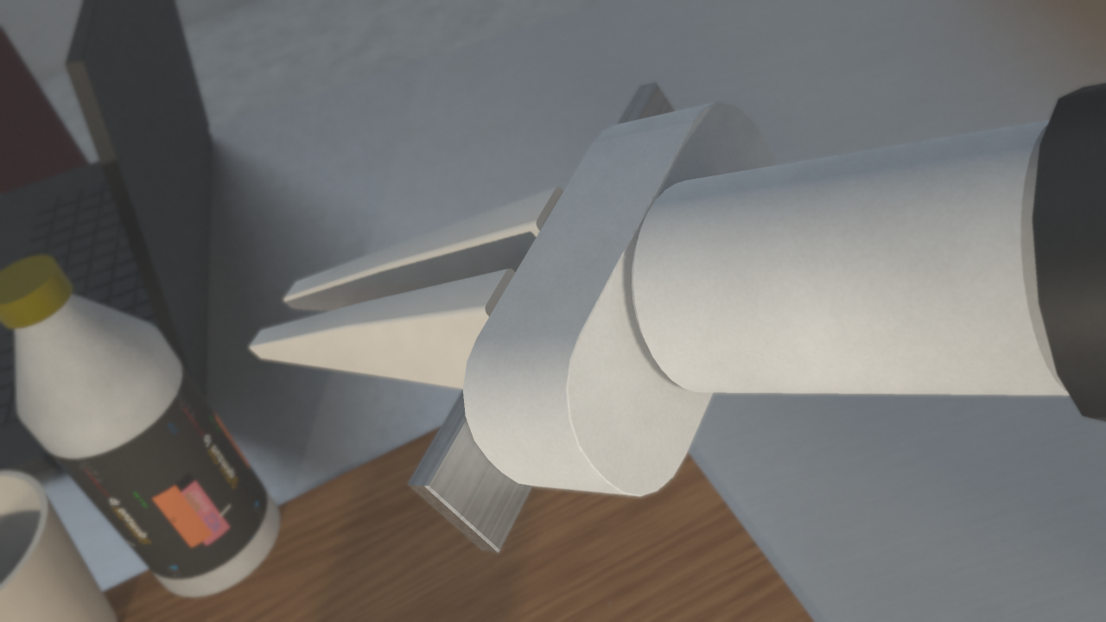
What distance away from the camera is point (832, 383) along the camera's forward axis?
0.176 m

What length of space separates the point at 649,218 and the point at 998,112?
523mm

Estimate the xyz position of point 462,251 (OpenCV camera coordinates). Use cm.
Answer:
(-2.1, -1.4, 24.8)

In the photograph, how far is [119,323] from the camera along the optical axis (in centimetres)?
44.6

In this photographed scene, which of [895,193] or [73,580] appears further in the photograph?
[73,580]

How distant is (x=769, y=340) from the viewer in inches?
6.91

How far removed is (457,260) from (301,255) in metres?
0.484

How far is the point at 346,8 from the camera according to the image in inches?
114.74

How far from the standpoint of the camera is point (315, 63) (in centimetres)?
270.0

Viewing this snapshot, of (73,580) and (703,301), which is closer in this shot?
(703,301)

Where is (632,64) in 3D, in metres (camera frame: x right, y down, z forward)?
(0.060, -0.185, 0.792)

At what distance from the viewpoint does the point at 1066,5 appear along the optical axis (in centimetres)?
70.7

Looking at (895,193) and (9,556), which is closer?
(895,193)

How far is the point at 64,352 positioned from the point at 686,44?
521mm

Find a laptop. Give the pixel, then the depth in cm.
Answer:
(147,187), 56.8 cm

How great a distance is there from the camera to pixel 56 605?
459 millimetres

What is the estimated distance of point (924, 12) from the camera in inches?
29.32

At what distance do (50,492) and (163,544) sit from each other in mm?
156
